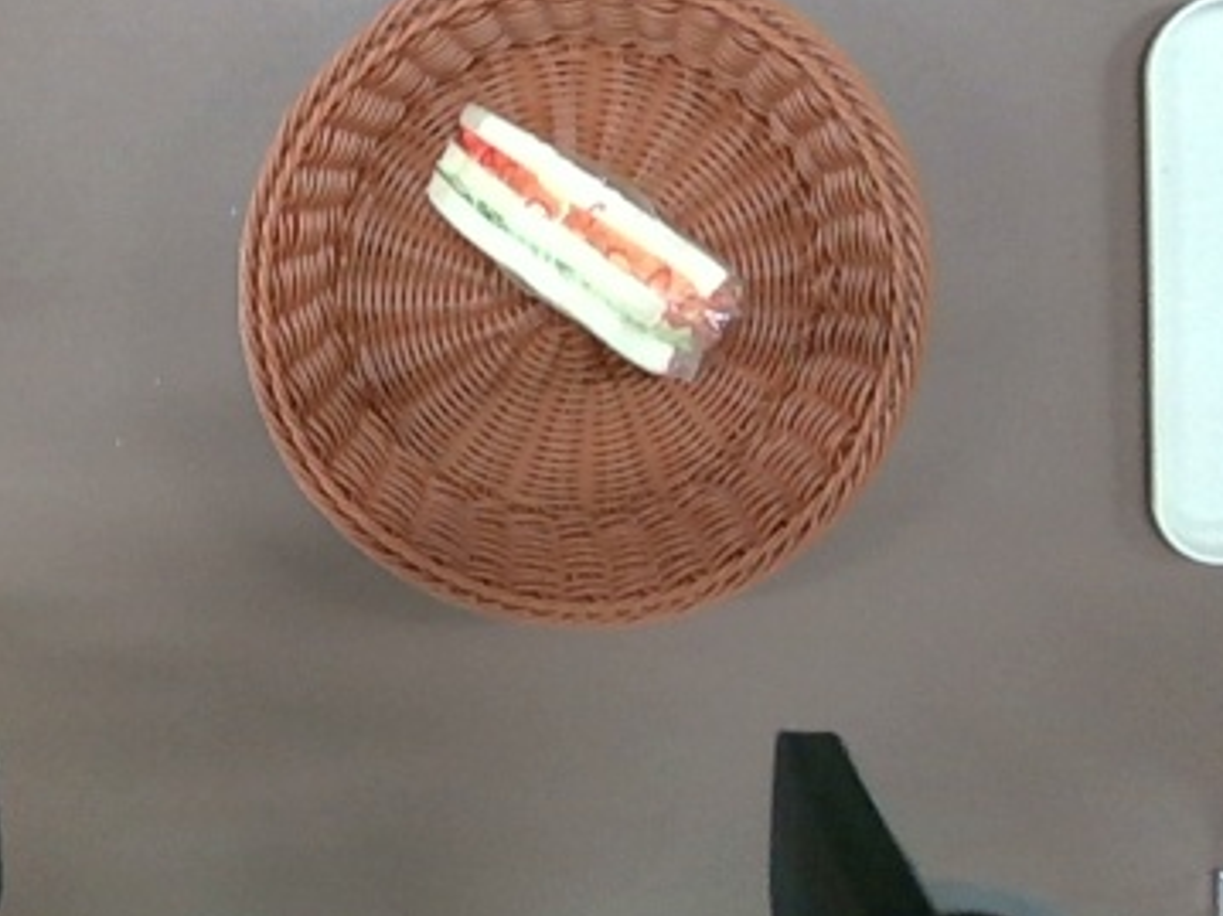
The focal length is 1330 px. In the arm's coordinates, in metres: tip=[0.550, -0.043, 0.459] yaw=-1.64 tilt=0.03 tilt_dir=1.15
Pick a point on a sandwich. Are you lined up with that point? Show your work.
Sandwich: pixel (580, 246)
Going straight down, the gripper lands at: (488, 291)
Error right in the picture ~ 0.038 m
Error up in the picture ~ 0.028 m
Picture right, in the arm's axes = (cos(yaw), sin(yaw)) = (cos(-1.64), sin(-1.64)) = (-0.069, -0.998)
Picture up, in the arm's axes = (-sin(yaw), cos(yaw)) = (0.998, -0.069)
Move = error right * picture right + error up * picture up = 0.038 * (-0.069, -0.998) + 0.028 * (0.998, -0.069) = (0.025, -0.040) m
New position = tip + move = (0.550, -0.043) + (0.025, -0.040) = (0.575, -0.083) m
Length of the move = sqrt(0.025**2 + (-0.040)**2) = 0.047 m
Lined up (within 0.02 m)? 0.047 >= 0.02, so no
